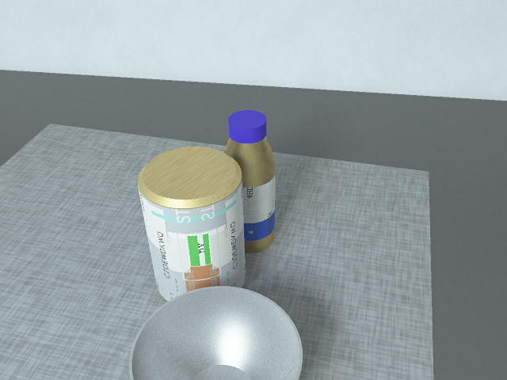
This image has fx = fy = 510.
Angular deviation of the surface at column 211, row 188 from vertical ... 90°
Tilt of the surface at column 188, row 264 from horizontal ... 90°
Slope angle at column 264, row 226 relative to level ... 90°
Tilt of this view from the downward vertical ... 53°
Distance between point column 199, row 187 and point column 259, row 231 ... 10.7 centimeters
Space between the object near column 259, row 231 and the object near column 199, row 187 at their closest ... 0.6 centimeters
